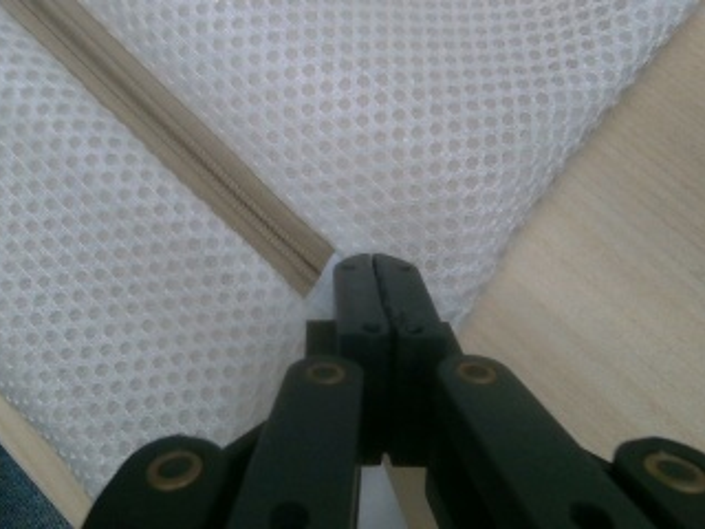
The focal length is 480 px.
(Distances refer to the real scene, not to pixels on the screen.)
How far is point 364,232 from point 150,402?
0.172 ft

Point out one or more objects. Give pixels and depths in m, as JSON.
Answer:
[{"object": "zipper", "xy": [168, 133], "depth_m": 0.098}]

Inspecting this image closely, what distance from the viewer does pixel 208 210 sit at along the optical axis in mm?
95

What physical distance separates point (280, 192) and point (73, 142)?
44mm

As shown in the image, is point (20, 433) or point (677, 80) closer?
point (20, 433)

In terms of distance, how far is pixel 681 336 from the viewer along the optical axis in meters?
0.113

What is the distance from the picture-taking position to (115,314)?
0.091 meters

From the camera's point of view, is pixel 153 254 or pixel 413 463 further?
pixel 153 254

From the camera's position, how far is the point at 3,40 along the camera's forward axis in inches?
3.82

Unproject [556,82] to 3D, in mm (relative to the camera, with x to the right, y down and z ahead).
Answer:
(41, -36, 98)

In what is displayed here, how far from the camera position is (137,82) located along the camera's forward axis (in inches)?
3.91

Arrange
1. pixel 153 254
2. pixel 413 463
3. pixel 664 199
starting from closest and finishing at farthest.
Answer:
pixel 413 463, pixel 153 254, pixel 664 199

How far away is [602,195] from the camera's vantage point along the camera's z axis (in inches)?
4.58

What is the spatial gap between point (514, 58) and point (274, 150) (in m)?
0.052

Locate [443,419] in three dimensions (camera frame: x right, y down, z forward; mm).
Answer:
(12, 21, 65)

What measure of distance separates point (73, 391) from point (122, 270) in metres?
0.025

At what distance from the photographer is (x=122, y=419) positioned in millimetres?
88

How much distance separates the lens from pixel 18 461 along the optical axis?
3.91 inches
